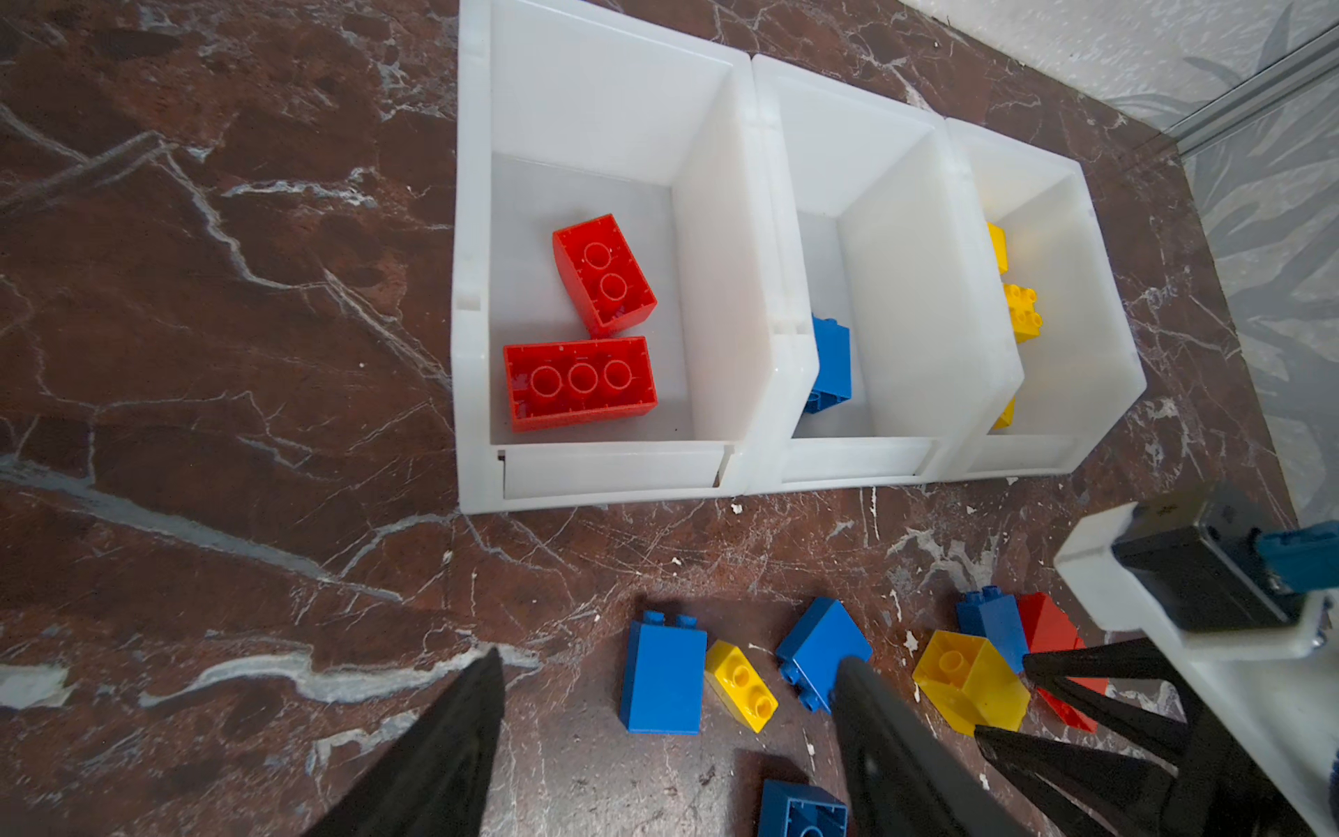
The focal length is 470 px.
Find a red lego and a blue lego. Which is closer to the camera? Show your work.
Red lego: pixel (611, 294), depth ≈ 23.0 cm
Blue lego: pixel (667, 649), depth ≈ 20.0 cm
Depths: 20.0 < 23.0
Closer: blue lego
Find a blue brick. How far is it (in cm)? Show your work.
Location: (987, 612)
Edge pixels: (965, 597), (1026, 643)
Size in pixels = √((1026 − 965)² + (643 − 597)²) = 76 px
Physical size ≈ 4.3 cm
Depth = focal length × physical size ÷ size in pixels = 470 × 4.3 ÷ 76 = 26.6 cm
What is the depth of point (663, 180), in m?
0.267
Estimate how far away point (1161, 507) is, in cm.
15.0
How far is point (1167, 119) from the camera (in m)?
0.579
